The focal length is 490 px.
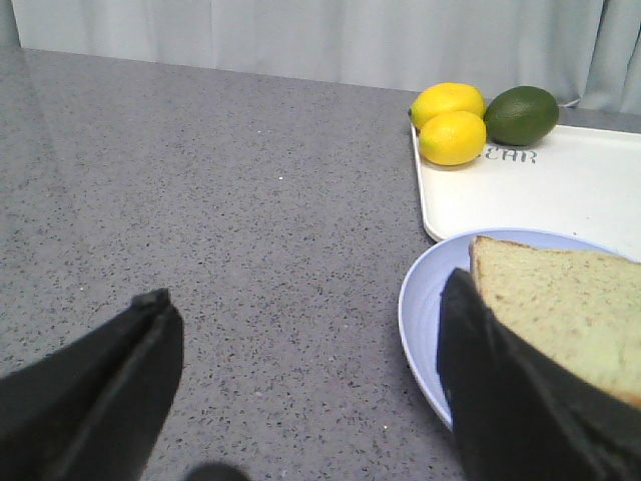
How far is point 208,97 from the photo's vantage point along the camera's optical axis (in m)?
0.642

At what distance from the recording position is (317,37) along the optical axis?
691mm

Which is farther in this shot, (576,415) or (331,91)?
(331,91)

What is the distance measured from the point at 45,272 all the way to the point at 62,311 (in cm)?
4.6

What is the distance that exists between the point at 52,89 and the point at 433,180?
488 millimetres

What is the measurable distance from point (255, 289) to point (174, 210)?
0.407ft

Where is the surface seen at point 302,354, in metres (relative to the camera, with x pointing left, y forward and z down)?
(0.012, 0.321, 0.089)

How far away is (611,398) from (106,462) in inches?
3.07

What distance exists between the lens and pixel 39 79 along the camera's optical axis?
64.9cm

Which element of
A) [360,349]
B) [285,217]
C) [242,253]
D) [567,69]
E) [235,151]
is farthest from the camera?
[567,69]

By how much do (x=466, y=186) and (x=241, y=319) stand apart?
280mm

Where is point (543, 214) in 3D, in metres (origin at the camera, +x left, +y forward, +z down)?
(-0.212, 0.472, -0.003)

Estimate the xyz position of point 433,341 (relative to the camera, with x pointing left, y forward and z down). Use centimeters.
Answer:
(-7.5, 32.9, 8.2)

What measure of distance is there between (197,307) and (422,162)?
301mm

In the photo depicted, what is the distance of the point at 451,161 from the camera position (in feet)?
1.702

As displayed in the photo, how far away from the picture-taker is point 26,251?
0.382 meters

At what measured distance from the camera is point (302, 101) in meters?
0.654

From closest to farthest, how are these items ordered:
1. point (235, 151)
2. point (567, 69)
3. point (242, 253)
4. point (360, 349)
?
point (360, 349)
point (242, 253)
point (235, 151)
point (567, 69)

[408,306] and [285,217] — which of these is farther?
[285,217]

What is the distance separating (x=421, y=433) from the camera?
0.282 m

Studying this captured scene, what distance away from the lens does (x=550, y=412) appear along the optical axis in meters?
0.073

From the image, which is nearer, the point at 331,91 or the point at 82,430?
the point at 82,430

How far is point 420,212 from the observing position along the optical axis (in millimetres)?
461
